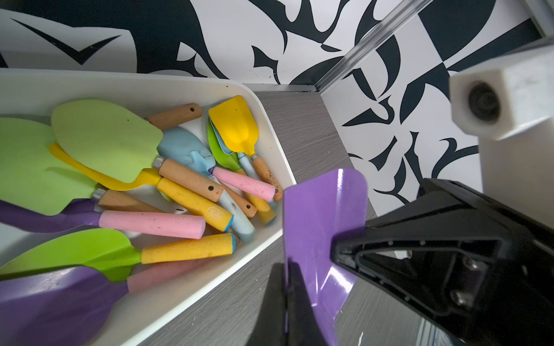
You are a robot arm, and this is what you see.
In terms of distance to the camera, between the purple blade at (317, 227) and the storage box wall at (119, 86) the larger belongs to the storage box wall.
In terms of distance to the camera, between the surface at (306, 250) and the surface at (222, 298) the larger belongs to the surface at (222, 298).
In terms of distance to the camera, between the surface at (444, 27) and the surface at (136, 329) the larger belongs to the surface at (444, 27).
